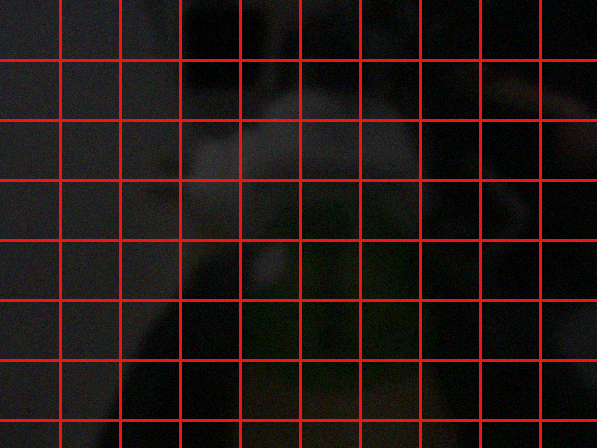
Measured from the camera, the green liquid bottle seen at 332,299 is 6.7 cm away.
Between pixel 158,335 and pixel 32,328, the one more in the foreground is pixel 158,335.
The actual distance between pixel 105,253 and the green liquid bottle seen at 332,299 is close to 33.9 cm.
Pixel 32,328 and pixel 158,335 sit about 24.7 cm from each other.
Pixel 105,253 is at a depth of 34.8 cm.
